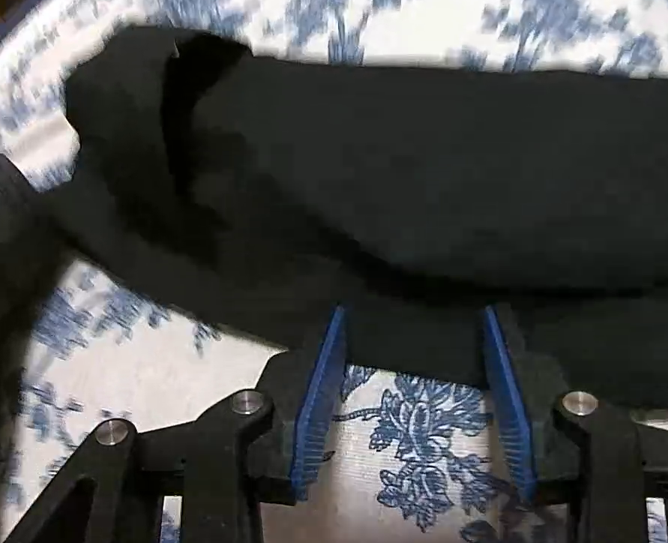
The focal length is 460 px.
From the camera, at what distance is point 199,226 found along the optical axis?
132mm

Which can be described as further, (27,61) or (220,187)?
(27,61)

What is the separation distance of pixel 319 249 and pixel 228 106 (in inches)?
1.91

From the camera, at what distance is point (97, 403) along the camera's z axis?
123 millimetres

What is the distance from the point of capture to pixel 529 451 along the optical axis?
0.068 m

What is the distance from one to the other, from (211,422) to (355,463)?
4.7cm

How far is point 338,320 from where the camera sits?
111mm

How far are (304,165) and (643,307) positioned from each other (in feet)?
0.326

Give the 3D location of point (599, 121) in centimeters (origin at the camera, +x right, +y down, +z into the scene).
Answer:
(7.6, -4.2, 11.3)

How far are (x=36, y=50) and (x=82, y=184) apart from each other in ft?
0.574

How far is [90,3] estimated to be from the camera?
0.251 m

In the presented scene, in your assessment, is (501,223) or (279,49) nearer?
(501,223)

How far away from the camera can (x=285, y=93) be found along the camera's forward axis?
5.05 inches

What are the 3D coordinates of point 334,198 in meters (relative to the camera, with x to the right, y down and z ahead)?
(0.000, -0.018, 0.116)

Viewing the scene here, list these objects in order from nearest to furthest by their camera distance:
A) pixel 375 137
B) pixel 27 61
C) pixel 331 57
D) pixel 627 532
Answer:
pixel 627 532 < pixel 375 137 < pixel 331 57 < pixel 27 61

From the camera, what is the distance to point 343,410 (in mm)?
117

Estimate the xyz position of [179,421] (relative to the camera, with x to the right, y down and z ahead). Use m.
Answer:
(-0.044, 0.042, 0.120)

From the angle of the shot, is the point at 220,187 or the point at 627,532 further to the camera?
the point at 220,187

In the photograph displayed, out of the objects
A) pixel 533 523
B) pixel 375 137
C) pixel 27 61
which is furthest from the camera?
pixel 27 61

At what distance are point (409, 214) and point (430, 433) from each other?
5.5cm

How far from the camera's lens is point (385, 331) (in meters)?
0.121

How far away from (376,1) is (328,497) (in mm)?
208

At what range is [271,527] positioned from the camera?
0.104 m
